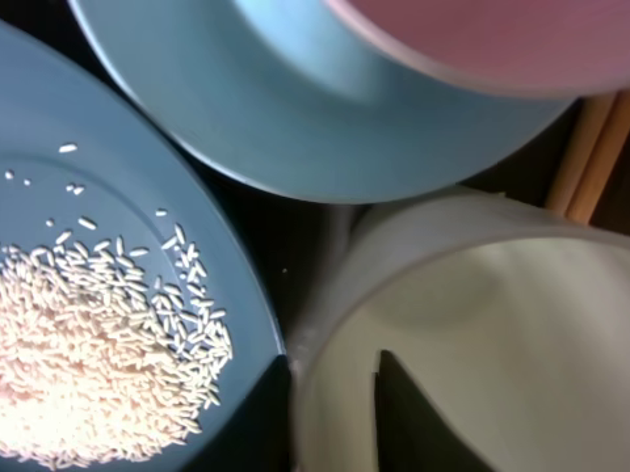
What's the camera depth reading for pixel (416, 92) (cm)? Just the number. 13.0
Please estimate how far the chopsticks @ (599, 144) lies from the small light-blue dish @ (343, 106). (in cm) Just the number. 8.2
pixel (127, 37) further from lens than the chopsticks @ (599, 144) No
Along the viewing direction, how far away is the small light-blue dish @ (343, 106) (cm)? Just the number. 13.2
Which is further off, pixel (169, 75) or pixel (202, 164)? pixel (202, 164)
What is the depth value of pixel (91, 294) (cm)? Just the number. 15.5
